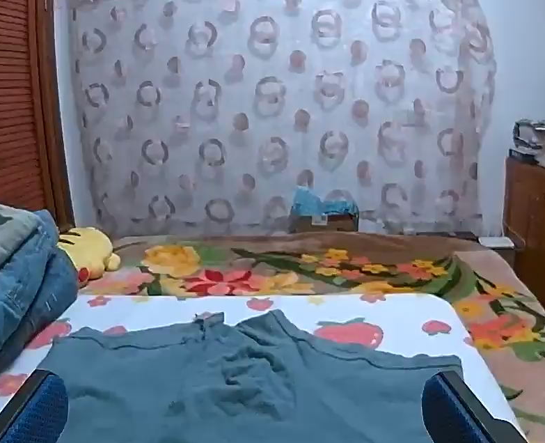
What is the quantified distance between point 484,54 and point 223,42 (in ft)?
4.337

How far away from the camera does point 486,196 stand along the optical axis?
206.7 centimetres

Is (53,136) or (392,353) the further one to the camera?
(53,136)

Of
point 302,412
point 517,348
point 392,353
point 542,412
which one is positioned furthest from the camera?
point 517,348

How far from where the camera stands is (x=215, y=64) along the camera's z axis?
2.097 m

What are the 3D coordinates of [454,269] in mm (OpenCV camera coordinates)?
(573, 142, 1276)

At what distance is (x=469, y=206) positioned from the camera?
2.075 m

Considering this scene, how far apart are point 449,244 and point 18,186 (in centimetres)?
149.5

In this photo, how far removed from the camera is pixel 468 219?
208.4 cm

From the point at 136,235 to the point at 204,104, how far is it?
0.828 meters

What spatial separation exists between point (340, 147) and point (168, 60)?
3.243ft

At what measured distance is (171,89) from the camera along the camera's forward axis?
7.056ft

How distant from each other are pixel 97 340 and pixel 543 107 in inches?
91.29

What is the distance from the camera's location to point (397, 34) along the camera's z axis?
195.2 cm

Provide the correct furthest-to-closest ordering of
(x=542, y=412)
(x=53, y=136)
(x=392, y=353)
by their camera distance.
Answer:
(x=53, y=136)
(x=542, y=412)
(x=392, y=353)

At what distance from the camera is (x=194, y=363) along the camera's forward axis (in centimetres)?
41.2

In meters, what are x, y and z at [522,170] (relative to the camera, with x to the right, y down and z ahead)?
(1.201, -0.263, 1.837)

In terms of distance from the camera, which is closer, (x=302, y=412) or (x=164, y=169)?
(x=302, y=412)

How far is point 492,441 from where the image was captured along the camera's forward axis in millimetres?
75

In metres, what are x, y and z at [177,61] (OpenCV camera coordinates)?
(-0.482, -0.833, 2.110)

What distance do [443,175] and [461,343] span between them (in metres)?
1.811

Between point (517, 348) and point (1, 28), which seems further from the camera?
point (1, 28)

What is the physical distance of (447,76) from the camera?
1964 mm
